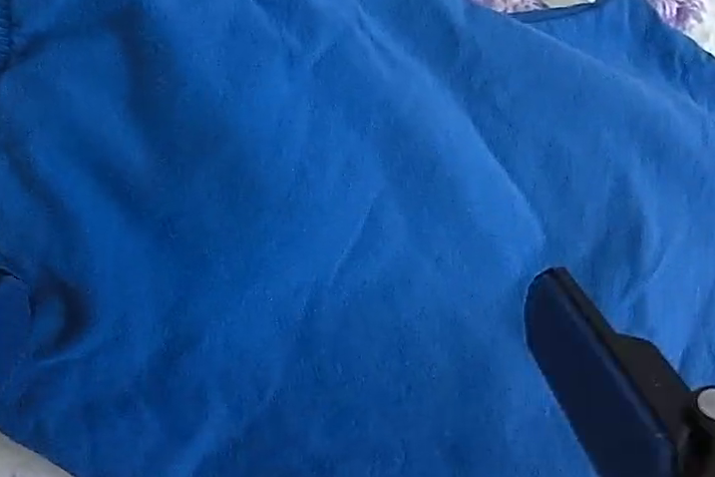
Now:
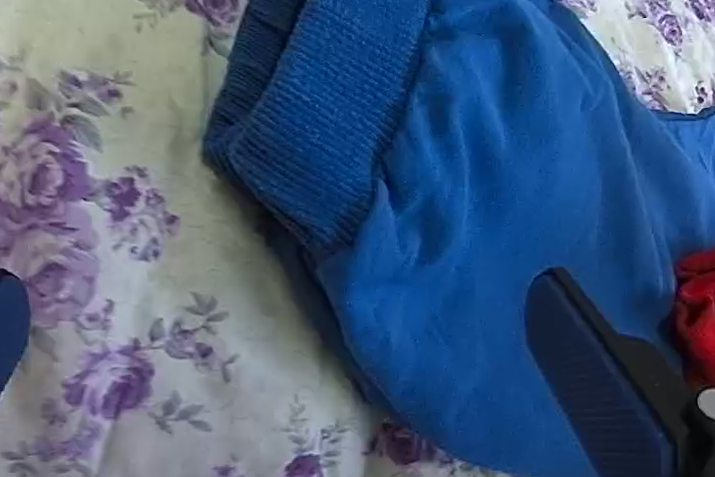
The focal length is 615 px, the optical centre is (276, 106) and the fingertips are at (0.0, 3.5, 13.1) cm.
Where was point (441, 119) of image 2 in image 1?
[24, 167]
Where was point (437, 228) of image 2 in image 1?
[63, 294]
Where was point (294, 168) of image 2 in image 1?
out of view
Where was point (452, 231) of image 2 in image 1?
[86, 293]
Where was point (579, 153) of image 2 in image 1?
[299, 135]
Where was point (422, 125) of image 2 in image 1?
[2, 181]
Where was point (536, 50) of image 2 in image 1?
[165, 29]
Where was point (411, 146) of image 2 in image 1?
out of view
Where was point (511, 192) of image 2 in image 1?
[190, 217]
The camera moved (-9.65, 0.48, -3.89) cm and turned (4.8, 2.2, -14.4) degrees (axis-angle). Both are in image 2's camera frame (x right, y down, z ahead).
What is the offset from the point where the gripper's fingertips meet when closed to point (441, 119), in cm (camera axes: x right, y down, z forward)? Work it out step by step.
Match in image 1: (24, 167)
Lens distortion: large, but it mostly cancels out here
Corrected for the turn = (24, 167) rotated by (-4.8, -2.2, 14.4) degrees = (-20, 151)
Shift in x = -20 - 441 = -461 px
Pixels from centre = -20 - 276 = -296 px
Depth = (focal length * move right - pixels from centre * move ahead) / shift = (615 * (-9.65) - (-296) * (-3.89)) / (-461) = (-5934.75 - 1151.44) / (-461) = -7086.19 / (-461) = 15.4 cm
Right of the camera = (x - centre x) * depth / focal length = (441 - 276) * 15.4 / 615 = 4.1 cm
Down from the camera = (y - centre y) * depth / focal length = (119 - 106) * 15.4 / 615 = 0.3 cm
Offset = (right, down, depth) - fingertips = (4.1, 0.3, 15.4) - (0.0, 3.5, 13.1) = (4.1, -3.2, 2.3) cm
Between the fingers? no
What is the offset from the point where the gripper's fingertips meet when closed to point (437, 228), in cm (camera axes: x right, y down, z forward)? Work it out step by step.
Match in image 1: (63, 294)
Lens distortion: large, but it mostly cancels out here
Corrected for the turn = (63, 294) rotated by (-4.8, -2.2, 14.4) degrees = (-18, 290)
Shift in x = -18 - 437 = -455 px
Pixels from centre = -18 - 276 = -294 px
Depth = (focal length * move right - pixels from centre * move ahead) / shift = (615 * (-9.65) - (-294) * (-3.89)) / (-455) = (-5934.75 - 1143.66) / (-455) = -7078.41 / (-455) = 15.6 cm
Right of the camera ≈ 4.2 cm
Down from the camera ≈ 3.2 cm
Offset = (right, down, depth) - fingertips = (4.2, 3.2, 15.6) - (0.0, 3.5, 13.1) = (4.2, -0.3, 2.5) cm
Between the fingers? no
